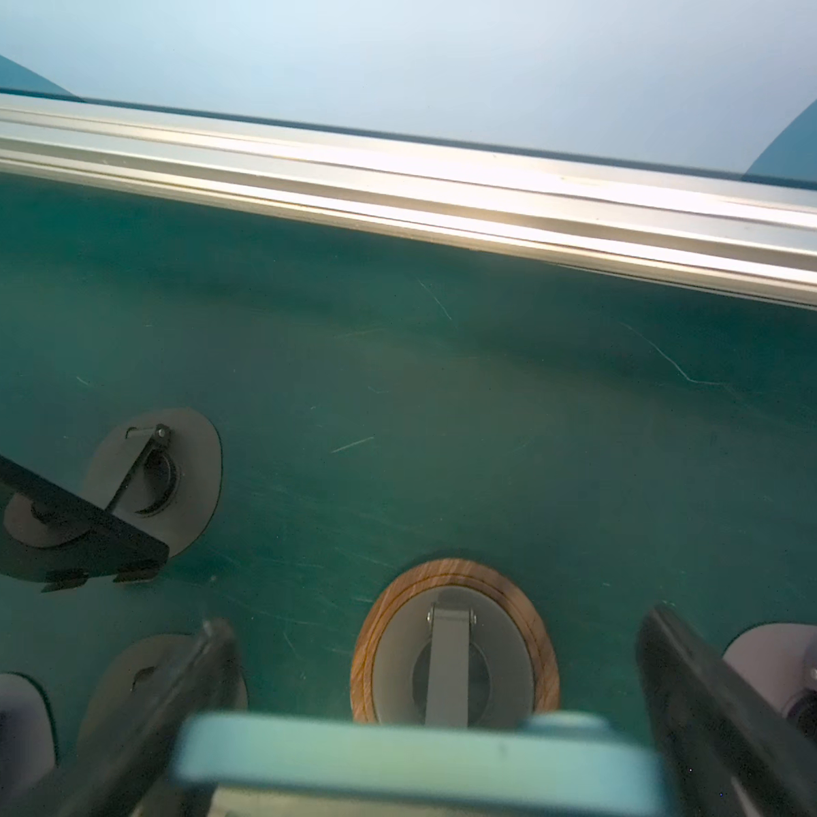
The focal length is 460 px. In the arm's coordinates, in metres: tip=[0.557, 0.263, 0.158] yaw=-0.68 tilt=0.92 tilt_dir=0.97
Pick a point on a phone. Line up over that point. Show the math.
Phone: at (409, 756)
Spot straight below the gripper: (453, 625)
Gap right in the picture ≈ 0.002 m
Gap up in the picture ≈ -0.010 m
Picture right, in the arm's axes = (cos(yaw), sin(yaw)) = (cos(-0.68), sin(-0.68)) = (0.778, -0.629)
Picture up, in the arm's axes = (-sin(yaw), cos(yaw)) = (0.629, 0.778)
Move = gap right × picture right + gap up × picture up = 0.002 × (0.778, -0.629) + (-0.010) × (0.629, 0.778) = (-0.005, -0.009) m
New position = tip + move = (0.557, 0.263) + (-0.005, -0.009) = (0.552, 0.254) m
Length of the move = √((-0.005)² + (-0.009)²) = 0.010 m
Lined up already (within 0.02 m)? 0.010 < 0.02, so yes
